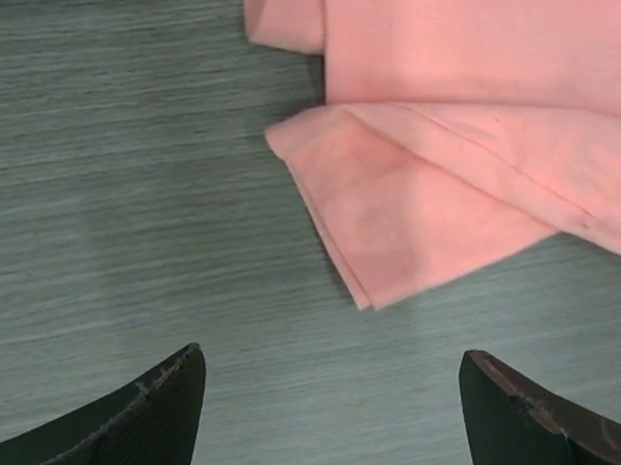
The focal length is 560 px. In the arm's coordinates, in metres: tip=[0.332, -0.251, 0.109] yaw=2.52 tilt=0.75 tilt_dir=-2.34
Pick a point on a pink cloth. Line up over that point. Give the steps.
Pink cloth: at (604, 98)
Where the gripper would land: (309, 309)
Offset right in the image ≈ 0.127 m
Offset up in the image ≈ 0.091 m
Image right, in the arm's axes = (cos(yaw), sin(yaw)) = (cos(2.52), sin(2.52)) = (-0.813, 0.582)
Image up, in the arm's axes = (-sin(yaw), cos(yaw)) = (-0.582, -0.813)
Move = offset right * image right + offset up * image up = 0.127 * (-0.813, 0.582) + 0.091 * (-0.582, -0.813) = (-0.156, 0.000) m
Target = tip + move = (0.332, -0.251) + (-0.156, 0.000) = (0.176, -0.251) m
Length of the move = sqrt((-0.156)^2 + 0.000^2) = 0.156 m
Lined up before the move (within 0.02 m)? 0.156 >= 0.02, so no
